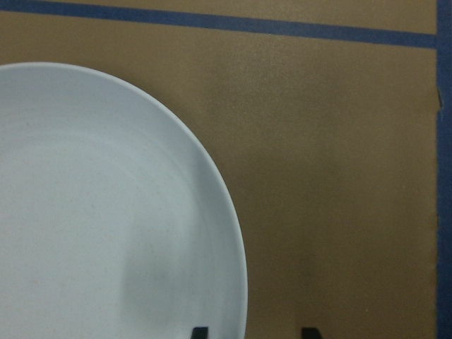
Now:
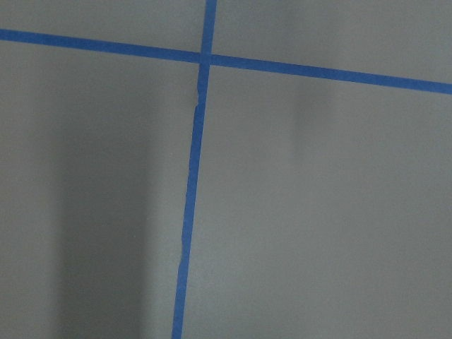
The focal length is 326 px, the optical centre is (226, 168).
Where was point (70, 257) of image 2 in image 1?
out of view
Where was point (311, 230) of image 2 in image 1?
out of view
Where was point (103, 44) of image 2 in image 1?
[289, 25]
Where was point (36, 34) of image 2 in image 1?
[194, 14]
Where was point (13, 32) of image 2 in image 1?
[163, 11]
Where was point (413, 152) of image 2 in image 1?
out of view
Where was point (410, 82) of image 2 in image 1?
out of view
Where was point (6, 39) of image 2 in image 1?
[151, 19]
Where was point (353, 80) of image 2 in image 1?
out of view
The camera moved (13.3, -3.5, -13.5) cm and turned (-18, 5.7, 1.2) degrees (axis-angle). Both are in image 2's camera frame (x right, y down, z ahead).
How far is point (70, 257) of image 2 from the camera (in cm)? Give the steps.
In image 1: out of view, so can't triangulate
Estimated depth ≈ 32.2 cm
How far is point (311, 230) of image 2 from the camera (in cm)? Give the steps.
In image 1: out of view, so can't triangulate
Estimated depth ≈ 33.6 cm
